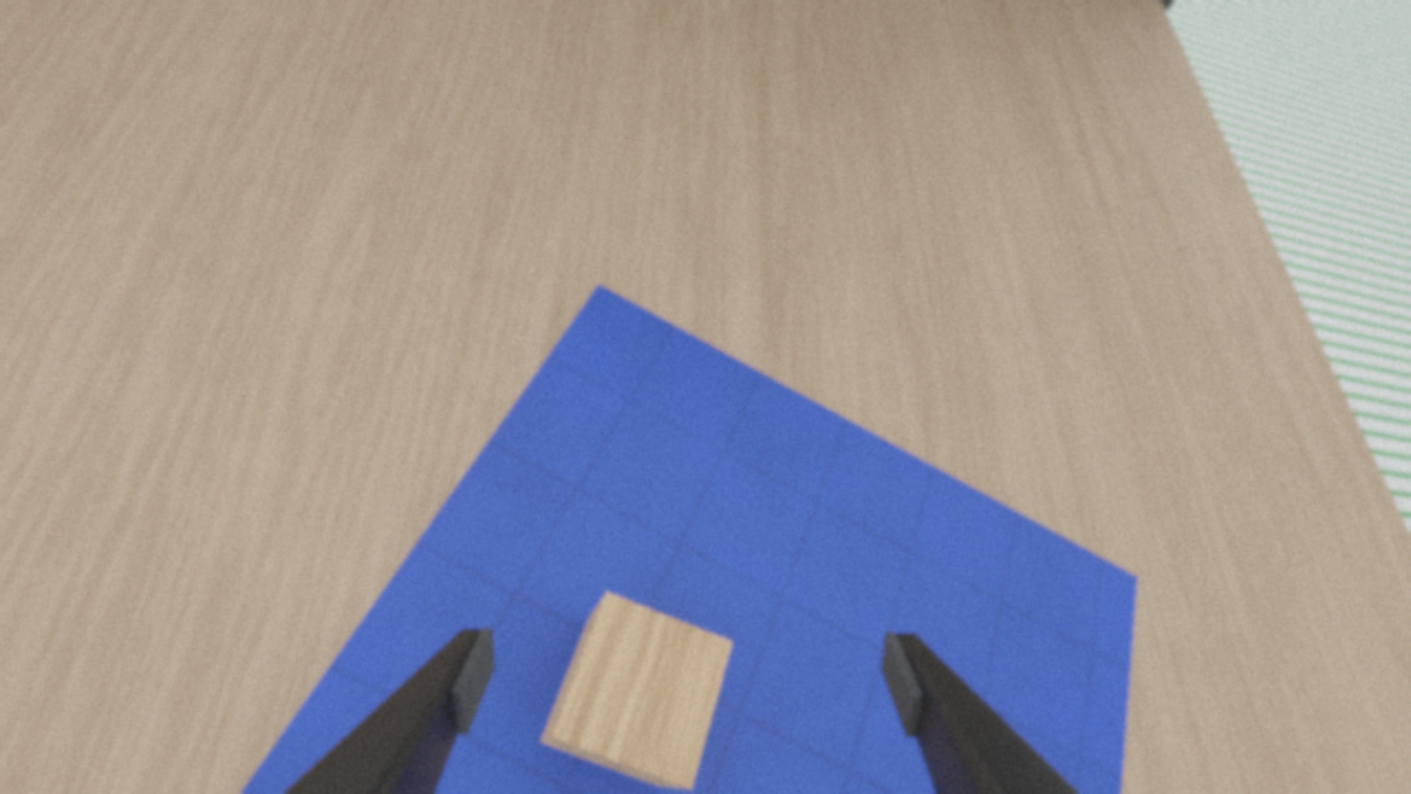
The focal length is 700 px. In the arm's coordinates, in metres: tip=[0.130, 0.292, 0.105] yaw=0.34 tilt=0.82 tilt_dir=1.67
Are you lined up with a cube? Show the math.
Cube: pixel (640, 693)
Going straight down, the gripper lands at: (618, 690)
Error right in the image: about 0.007 m
Error up in the image: about 0.000 m
Image right, in the arm's axes = (cos(yaw), sin(yaw)) = (cos(0.34), sin(0.34)) = (0.943, 0.333)
Image up, in the arm's axes = (-sin(yaw), cos(yaw)) = (-0.333, 0.943)
Move = error right * image right + error up * image up = 0.007 * (0.943, 0.333) + 0.000 * (-0.333, 0.943) = (0.007, 0.002) m
Goal = tip + move = (0.130, 0.292) + (0.007, 0.002) = (0.137, 0.294) m
Length of the move = sqrt(0.007^2 + 0.002^2) = 0.007 m
Lined up (within 0.02 m)? 0.007 < 0.02, so yes
